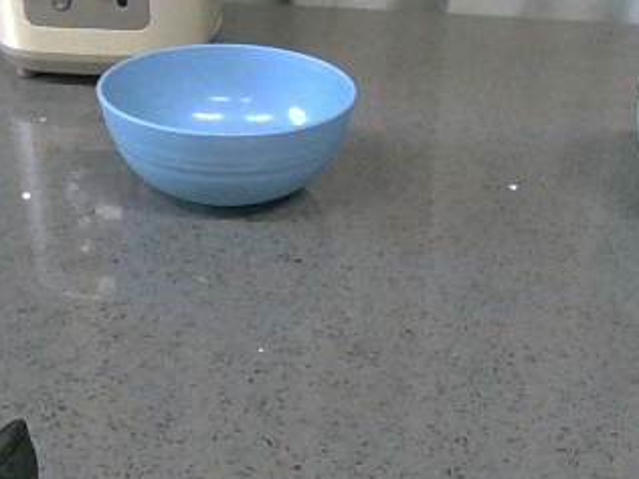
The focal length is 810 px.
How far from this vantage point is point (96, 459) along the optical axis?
0.263 meters

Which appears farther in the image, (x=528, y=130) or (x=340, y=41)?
(x=340, y=41)

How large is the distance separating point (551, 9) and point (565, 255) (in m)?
0.504

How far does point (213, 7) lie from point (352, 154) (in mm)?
185

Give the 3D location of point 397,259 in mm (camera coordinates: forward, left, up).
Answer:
(388, -37, -10)

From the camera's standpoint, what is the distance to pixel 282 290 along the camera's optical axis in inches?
14.18

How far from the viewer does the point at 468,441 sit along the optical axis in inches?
11.01

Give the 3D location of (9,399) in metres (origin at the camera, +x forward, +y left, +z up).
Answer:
(0.286, 0.113, -0.058)

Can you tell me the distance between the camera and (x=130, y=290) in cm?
35.5

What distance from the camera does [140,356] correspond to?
1.027 ft

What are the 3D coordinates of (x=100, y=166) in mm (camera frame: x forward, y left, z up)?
(464, 127, 42)

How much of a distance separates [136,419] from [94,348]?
4.7 centimetres

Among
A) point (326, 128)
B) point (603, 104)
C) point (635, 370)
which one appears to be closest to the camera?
point (635, 370)

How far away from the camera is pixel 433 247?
40.1 cm

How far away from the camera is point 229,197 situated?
1.307 ft

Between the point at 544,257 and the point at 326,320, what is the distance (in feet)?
0.405

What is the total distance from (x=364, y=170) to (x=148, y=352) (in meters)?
0.204

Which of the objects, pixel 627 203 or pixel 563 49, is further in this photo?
pixel 563 49

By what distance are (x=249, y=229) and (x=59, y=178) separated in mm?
121

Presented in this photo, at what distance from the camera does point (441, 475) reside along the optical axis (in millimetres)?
265

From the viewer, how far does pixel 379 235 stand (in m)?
0.409

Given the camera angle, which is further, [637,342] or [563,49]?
[563,49]

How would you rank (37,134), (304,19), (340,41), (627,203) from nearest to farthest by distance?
(627,203) → (37,134) → (340,41) → (304,19)
